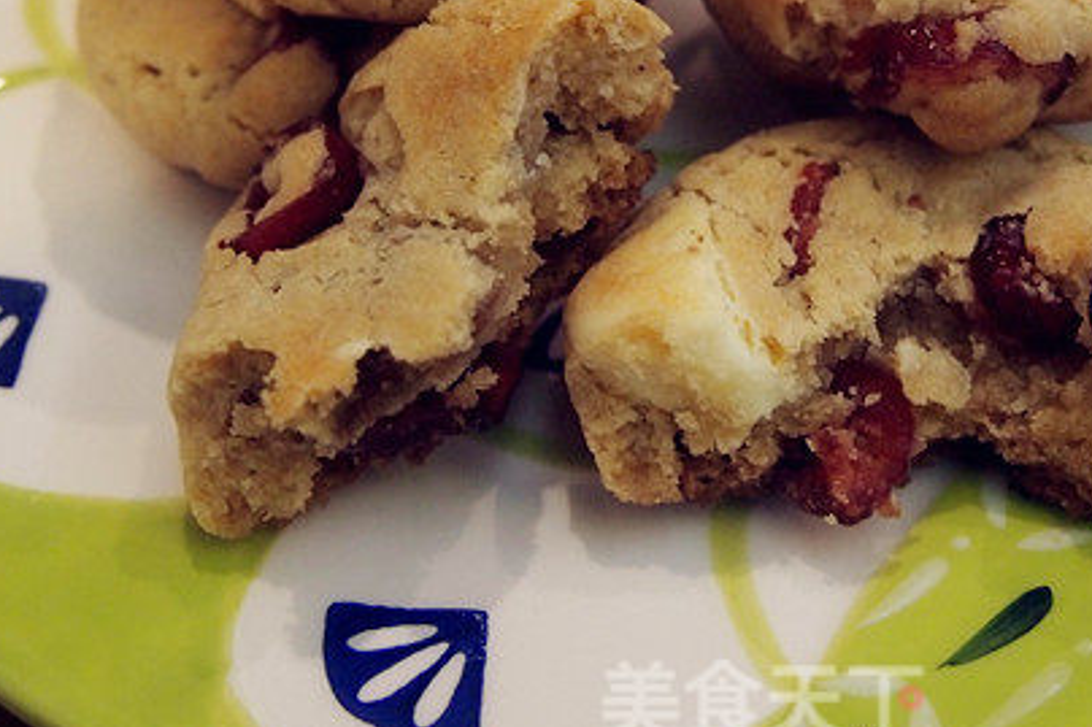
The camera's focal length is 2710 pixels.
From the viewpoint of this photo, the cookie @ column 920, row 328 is 20.7 centimeters away.
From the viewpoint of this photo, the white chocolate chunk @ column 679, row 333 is 19.4 centimeters away.
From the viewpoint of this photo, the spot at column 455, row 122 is 19.7 centimeters away.
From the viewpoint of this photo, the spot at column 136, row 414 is 21.0 centimeters away.
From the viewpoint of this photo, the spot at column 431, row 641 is 19.6 centimeters away.
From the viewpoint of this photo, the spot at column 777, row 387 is 19.7 centimeters away.
